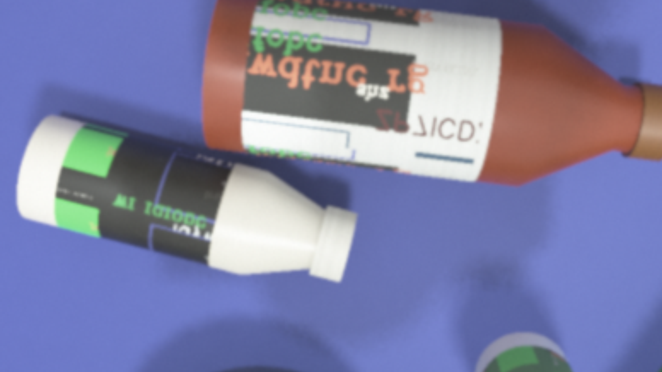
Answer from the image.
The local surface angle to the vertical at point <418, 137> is 66°.
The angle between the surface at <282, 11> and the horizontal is 55°.
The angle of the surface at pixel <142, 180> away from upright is 60°.
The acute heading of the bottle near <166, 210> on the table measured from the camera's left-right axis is 14°.
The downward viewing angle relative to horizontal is 77°.
